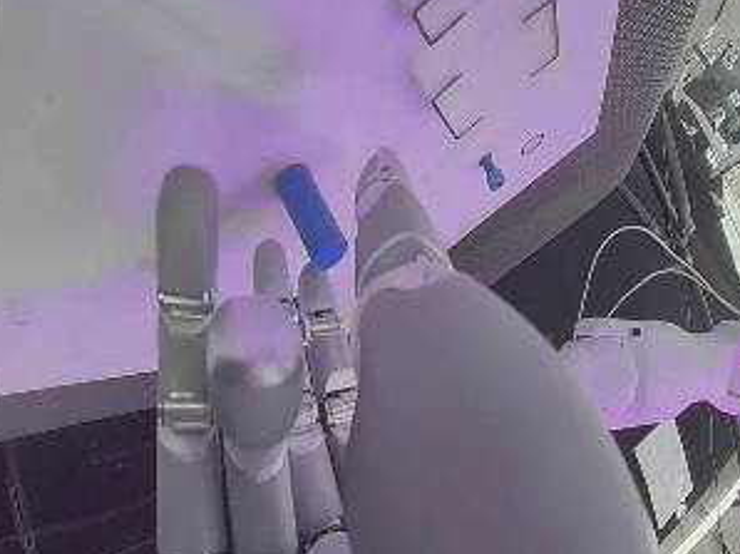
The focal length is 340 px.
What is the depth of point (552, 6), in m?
0.113
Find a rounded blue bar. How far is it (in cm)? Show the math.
Location: (296, 190)
Opposite edges: (286, 167), (334, 263)
Size in pixels = √((334 - 286)² + (263 - 167)²) = 107 px
True size ≈ 4.3 cm
Distance = focal length × true size / size in pixels = 340 × 4.3 / 107 = 13.7 cm
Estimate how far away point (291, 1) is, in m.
0.082
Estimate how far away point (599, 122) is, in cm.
29.4
